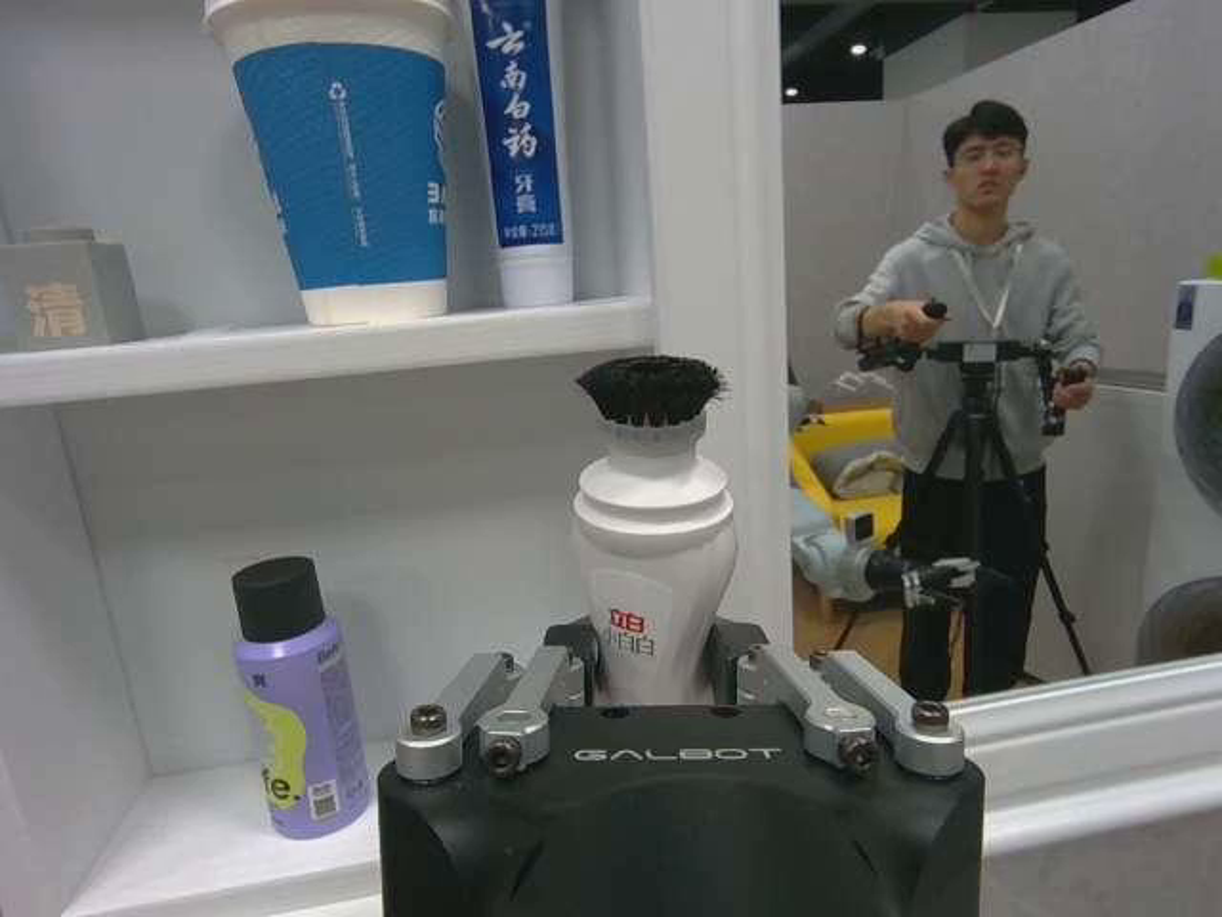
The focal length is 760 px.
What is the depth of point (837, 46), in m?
4.24
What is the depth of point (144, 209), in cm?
30.5
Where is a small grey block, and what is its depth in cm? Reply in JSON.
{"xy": [71, 287], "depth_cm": 28.9}
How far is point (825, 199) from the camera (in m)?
3.33
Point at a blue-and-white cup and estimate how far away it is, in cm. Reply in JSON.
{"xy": [354, 151], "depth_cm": 25.7}
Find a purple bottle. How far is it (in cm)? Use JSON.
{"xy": [296, 694], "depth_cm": 31.3}
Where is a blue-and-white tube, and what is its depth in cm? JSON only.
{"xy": [520, 144], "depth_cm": 29.3}
